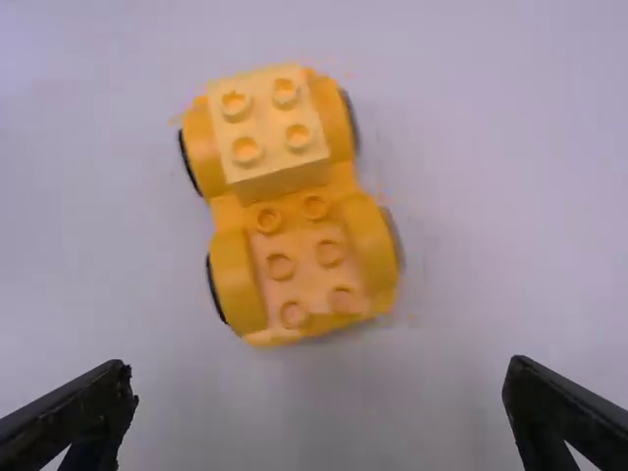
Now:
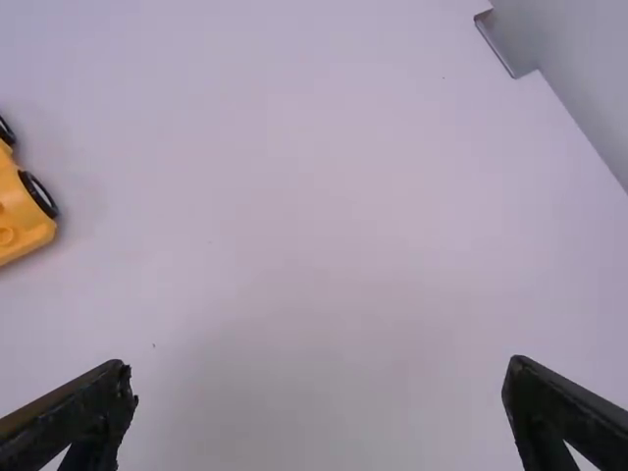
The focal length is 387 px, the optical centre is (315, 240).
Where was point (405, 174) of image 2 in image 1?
out of view
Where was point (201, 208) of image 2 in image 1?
[579, 304]
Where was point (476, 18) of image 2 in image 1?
out of view
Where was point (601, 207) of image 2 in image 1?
out of view
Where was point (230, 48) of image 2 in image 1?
out of view
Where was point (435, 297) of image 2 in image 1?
out of view
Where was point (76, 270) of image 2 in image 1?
[392, 355]
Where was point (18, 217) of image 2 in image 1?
[367, 276]
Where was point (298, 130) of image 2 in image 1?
out of view
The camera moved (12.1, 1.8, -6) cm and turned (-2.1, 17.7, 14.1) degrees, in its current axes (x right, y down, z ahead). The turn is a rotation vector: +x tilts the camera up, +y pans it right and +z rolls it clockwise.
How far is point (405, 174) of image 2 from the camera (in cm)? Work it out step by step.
In image 1: out of view, so can't triangulate
Estimated depth ≈ 26.6 cm
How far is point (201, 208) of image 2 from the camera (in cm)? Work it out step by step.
In image 1: (579, 304)
Lens distortion: small
Without the rotation = (579, 304) rotated by (2.1, -17.7, -14.1) degrees = (435, 238)
Parallax in x = 435 − 201 = 234 px
Pixels from centre = 435 − 315 = 120 px
Depth = (focal length × move right − pixels from centre × move ahead) ÷ parallax = (387 × 12.1 − 120 × (-6)) ÷ 234 = (4682.7 − (-720)) ÷ 234 = 5402.7 ÷ 234 = 23.1 cm
